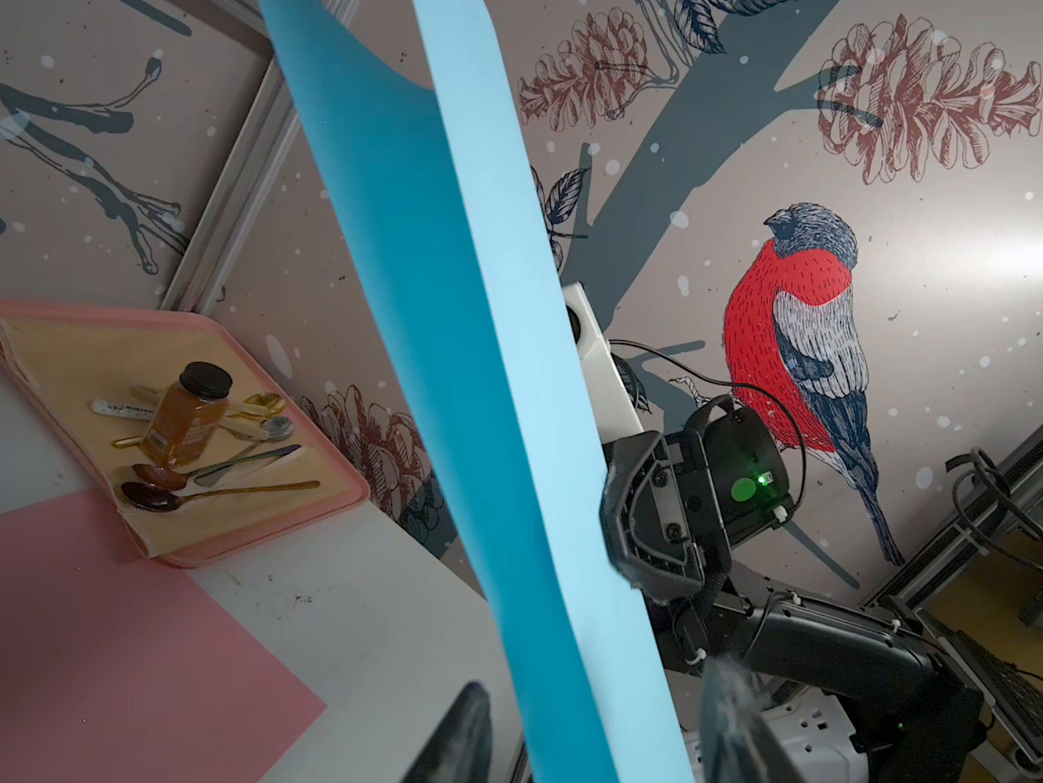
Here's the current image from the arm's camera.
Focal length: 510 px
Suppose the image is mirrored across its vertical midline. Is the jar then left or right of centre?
right
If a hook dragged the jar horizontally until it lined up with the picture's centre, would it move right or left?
right
